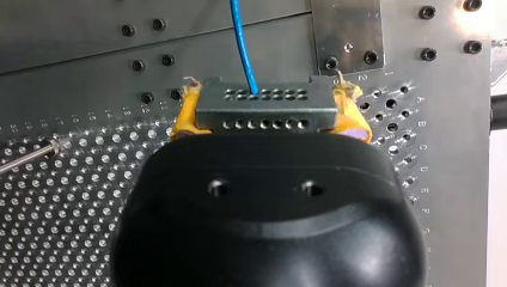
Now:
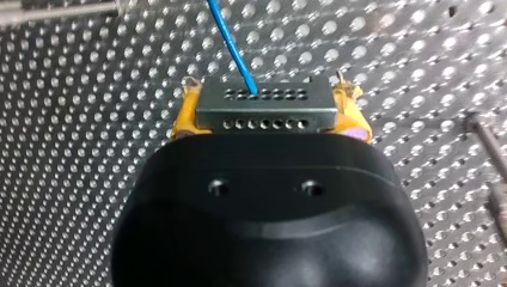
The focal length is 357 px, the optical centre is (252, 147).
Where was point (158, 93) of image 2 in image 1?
[90, 212]
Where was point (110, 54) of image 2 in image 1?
[48, 182]
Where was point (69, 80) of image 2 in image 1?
[15, 201]
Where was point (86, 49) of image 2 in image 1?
[28, 178]
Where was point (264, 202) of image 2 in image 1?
on the gripper
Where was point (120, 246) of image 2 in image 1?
on the gripper
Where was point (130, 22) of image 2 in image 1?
[64, 159]
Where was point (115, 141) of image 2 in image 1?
[56, 249]
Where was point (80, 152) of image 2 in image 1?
[26, 259]
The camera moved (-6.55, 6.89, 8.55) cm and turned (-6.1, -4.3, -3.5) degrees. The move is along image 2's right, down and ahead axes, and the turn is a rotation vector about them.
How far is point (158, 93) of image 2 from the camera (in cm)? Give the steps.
In image 1: (90, 212)
Lens distortion: small
With the camera's turn undone = (90, 212) rotated by (6.1, 4.3, 3.5) degrees = (121, 163)
Shift in y = 163 − 93 = 70 px
Pixels from centre = 163 − 147 = 16 px
Depth = (focal length × move down − pixels from centre × move ahead) ÷ shift = (357 × 6.89 − 16 × 8.55) ÷ 70 = (2459.73 − 136.8) ÷ 70 = 2322.93 ÷ 70 = 33.2 cm
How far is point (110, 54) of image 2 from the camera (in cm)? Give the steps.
In image 1: (48, 182)
Lens distortion: small
With the camera's turn undone = (48, 182) rotated by (6.1, 4.3, 3.5) degrees = (82, 132)
Shift in y = 132 − 54 = 78 px
Pixels from centre = 132 − 147 = -15 px
Depth = (focal length × move down − pixels from centre × move ahead) ÷ shift = (357 × 6.89 − (-15) × 8.55) ÷ 78 = (2459.73 − (-128.25)) ÷ 78 = 2587.98 ÷ 78 = 33.2 cm
